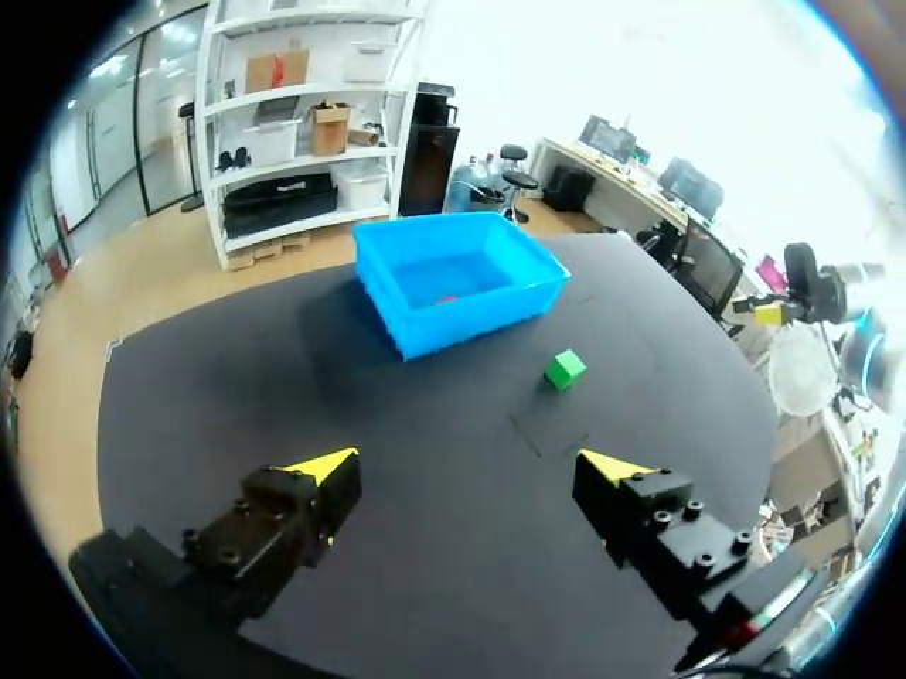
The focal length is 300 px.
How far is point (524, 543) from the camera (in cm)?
20.7
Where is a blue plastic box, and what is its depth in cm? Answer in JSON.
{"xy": [448, 279], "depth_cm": 39.9}
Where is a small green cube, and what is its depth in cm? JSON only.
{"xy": [568, 367], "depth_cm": 30.9}
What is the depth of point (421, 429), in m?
0.261
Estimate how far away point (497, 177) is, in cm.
210.7
